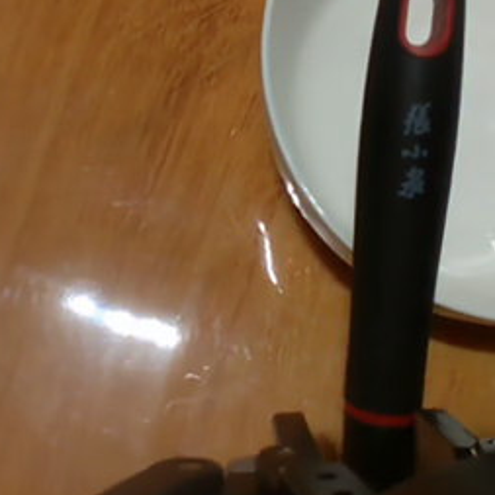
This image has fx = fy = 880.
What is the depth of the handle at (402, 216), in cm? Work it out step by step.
True span ≈ 2.3 cm
Edge pixels: (356, 212), (442, 221)
Span in the image = √((442 - 356)² + (221 - 212)²) = 86 px
Distance = focal length × true span / span in the image = 880 × 2.3 / 86 = 23.5 cm
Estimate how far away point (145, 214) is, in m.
0.379
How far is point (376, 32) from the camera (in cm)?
23.4
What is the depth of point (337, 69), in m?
0.369
